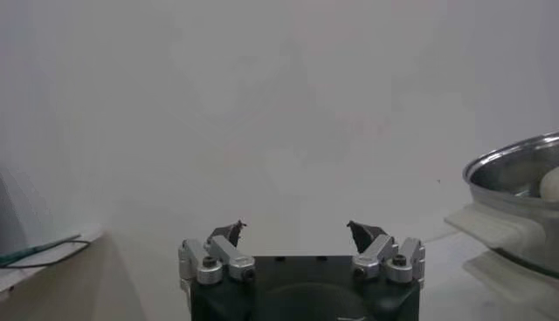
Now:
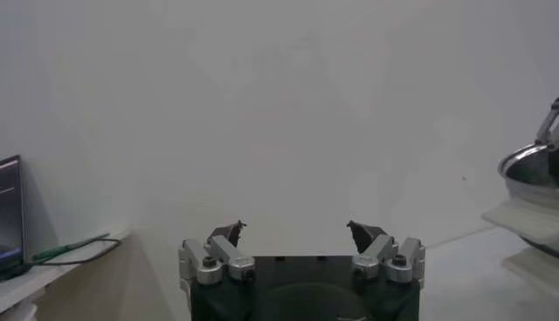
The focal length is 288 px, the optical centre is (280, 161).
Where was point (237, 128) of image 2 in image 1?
[214, 129]
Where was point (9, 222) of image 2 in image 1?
out of view
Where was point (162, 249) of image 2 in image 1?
[136, 250]
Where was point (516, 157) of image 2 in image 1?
[481, 162]
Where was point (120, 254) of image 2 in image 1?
[91, 256]
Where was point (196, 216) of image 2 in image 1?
[171, 218]
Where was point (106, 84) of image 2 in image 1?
[79, 81]
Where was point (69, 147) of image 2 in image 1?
[39, 146]
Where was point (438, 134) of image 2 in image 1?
[414, 139]
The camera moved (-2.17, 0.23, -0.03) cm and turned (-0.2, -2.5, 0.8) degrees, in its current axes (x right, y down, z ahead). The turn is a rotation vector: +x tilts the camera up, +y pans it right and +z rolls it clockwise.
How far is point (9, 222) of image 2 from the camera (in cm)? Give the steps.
Same point in image 1: out of view, so can't triangulate
Depth ≈ 60.8 cm
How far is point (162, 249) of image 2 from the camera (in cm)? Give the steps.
Same point in image 1: (136, 250)
Lens distortion: small
Without the rotation = (136, 250) rotated by (0.2, 2.5, -0.8) degrees = (153, 249)
Disparity in x = 153 - 162 = -9 px, too small to triangulate
Depth ≈ 64.9 cm
